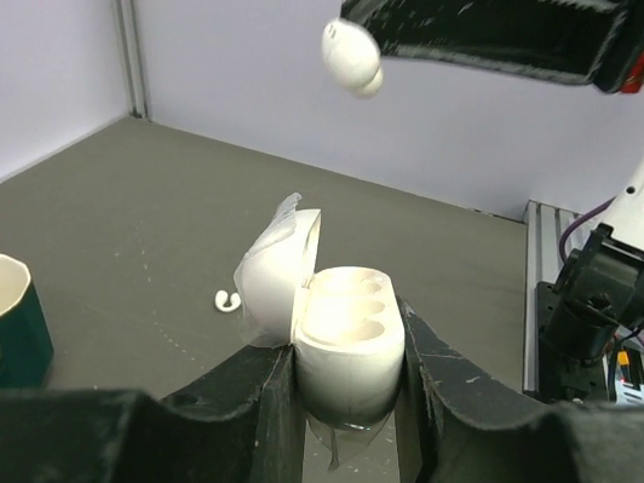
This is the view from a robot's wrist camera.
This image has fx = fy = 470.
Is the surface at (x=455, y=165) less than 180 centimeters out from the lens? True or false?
True
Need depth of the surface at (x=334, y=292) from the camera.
Roughly 12 centimeters
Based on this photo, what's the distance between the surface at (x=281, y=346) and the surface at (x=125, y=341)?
Roughly 42 centimeters
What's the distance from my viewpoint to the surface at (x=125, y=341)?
Roughly 47 centimeters
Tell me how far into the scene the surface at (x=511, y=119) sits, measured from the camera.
Roughly 69 centimeters
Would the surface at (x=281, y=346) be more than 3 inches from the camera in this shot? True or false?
True
